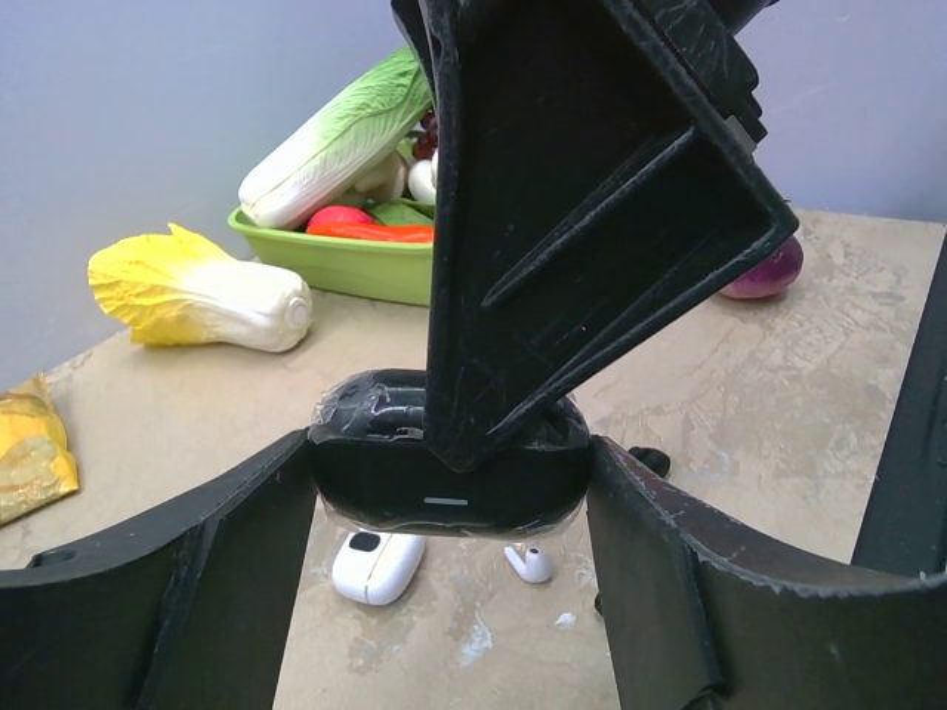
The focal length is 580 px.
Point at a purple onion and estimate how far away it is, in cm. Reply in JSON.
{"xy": [771, 277], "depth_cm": 45.9}
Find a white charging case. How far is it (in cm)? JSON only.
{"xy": [376, 562], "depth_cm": 31.1}
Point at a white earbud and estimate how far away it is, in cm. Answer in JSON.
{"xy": [534, 568], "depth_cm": 30.6}
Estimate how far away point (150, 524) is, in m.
0.086
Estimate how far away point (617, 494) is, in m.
0.115
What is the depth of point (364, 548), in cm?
31.9
